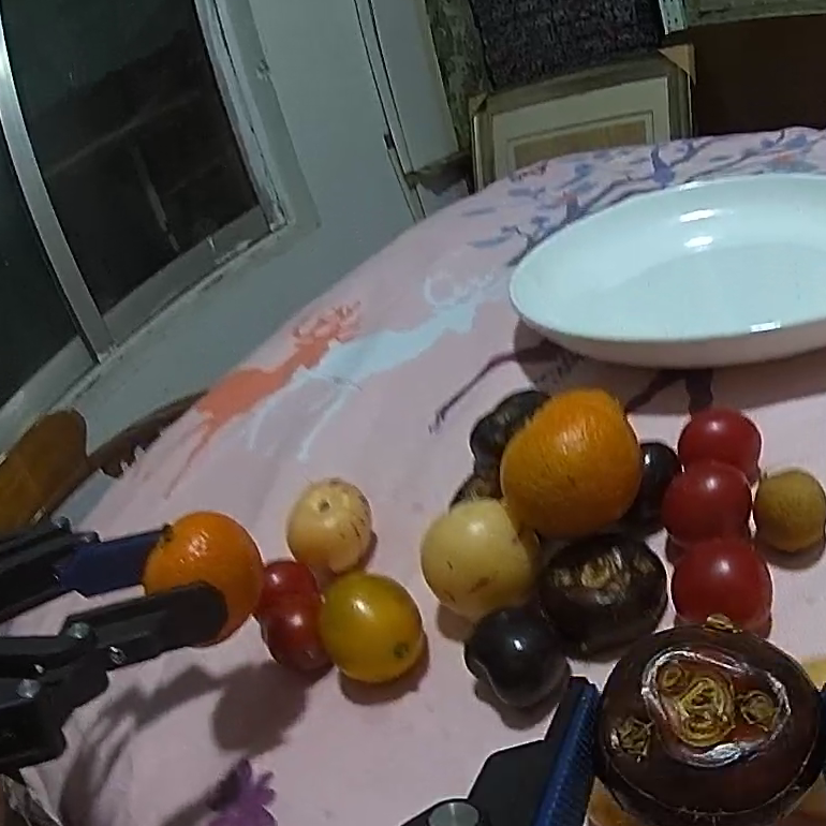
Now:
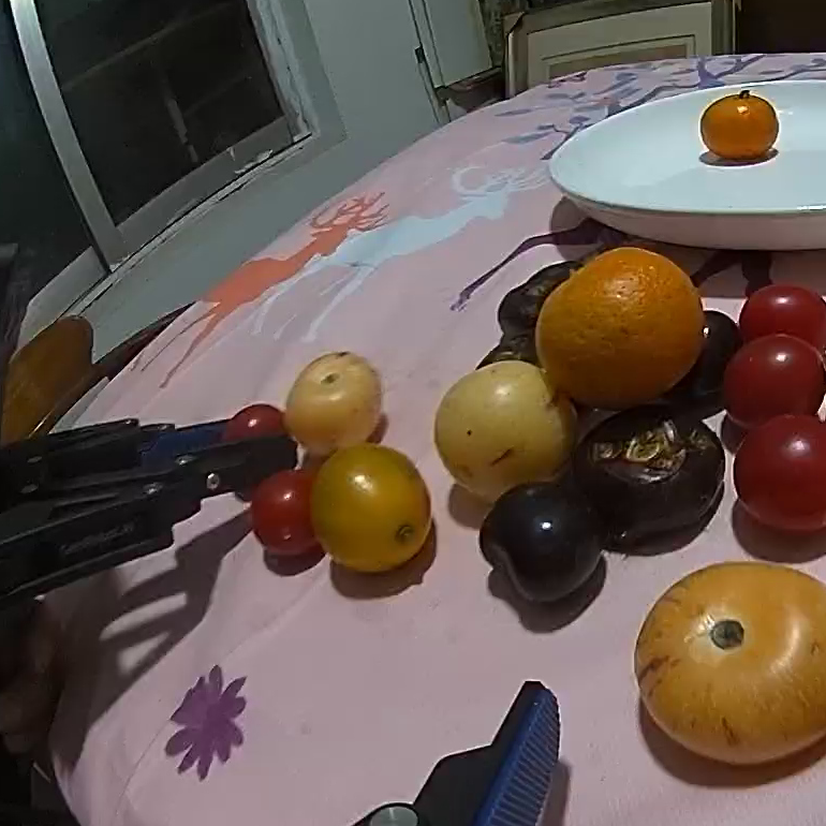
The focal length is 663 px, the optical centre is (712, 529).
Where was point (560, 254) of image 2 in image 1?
[523, 375]
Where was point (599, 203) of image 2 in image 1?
[554, 330]
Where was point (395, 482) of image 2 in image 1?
[389, 606]
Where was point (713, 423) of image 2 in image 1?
[656, 543]
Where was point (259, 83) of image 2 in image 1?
[233, 170]
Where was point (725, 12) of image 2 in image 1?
[681, 86]
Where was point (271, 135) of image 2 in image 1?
[248, 224]
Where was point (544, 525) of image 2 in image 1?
[516, 643]
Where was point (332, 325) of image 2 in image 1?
[321, 446]
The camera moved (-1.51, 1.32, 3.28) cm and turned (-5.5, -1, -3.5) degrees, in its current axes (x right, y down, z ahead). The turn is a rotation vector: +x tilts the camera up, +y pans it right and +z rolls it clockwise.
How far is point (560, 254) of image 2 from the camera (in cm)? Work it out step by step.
In image 1: (523, 375)
Lens distortion: too large to triangulate
Depth ~ 30.6 cm
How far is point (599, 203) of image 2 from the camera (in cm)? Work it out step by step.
In image 1: (554, 330)
Lens distortion: too large to triangulate
Depth ~ 25.9 cm
